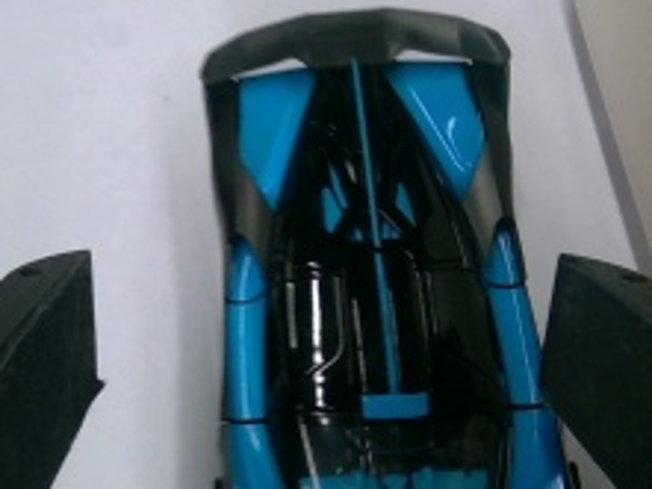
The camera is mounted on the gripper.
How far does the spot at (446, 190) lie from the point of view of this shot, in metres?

Around 0.138 metres

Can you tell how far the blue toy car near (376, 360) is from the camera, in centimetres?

Around 12.3 centimetres

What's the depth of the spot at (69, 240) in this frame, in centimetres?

Around 16.0 centimetres

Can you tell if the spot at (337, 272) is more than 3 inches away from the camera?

Yes

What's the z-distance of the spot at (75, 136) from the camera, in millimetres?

Around 172 millimetres

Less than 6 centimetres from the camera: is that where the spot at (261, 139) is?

No

